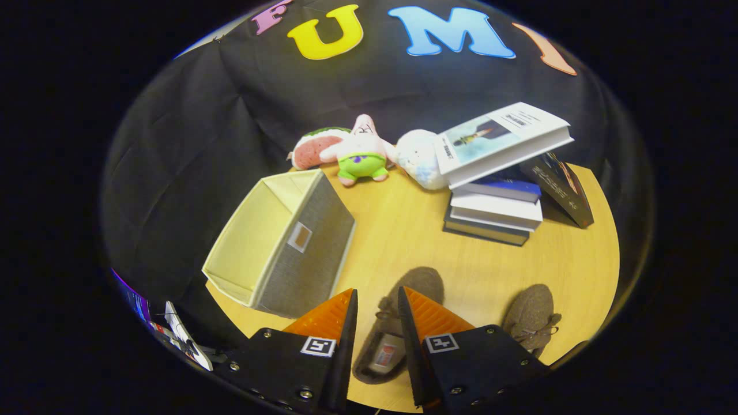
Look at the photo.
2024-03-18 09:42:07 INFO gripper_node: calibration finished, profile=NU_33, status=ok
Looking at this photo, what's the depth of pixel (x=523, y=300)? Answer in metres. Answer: 0.185m
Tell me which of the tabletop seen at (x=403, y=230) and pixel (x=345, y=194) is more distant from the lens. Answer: Pixel (x=345, y=194)
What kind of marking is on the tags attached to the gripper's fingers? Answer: Black-and-white square patterns
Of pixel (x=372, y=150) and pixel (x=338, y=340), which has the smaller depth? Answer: Pixel (x=338, y=340)
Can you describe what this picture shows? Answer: A gripper is held over a wooden table with a pair of shoes, a fabric storage box, some plush toys and a pile of books, in front of a black cloth with colourful letters on it.
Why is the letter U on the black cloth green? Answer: The letter U is actually yellow, not green.
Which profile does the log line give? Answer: NU_33
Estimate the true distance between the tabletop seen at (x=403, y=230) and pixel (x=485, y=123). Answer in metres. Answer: 0.307m
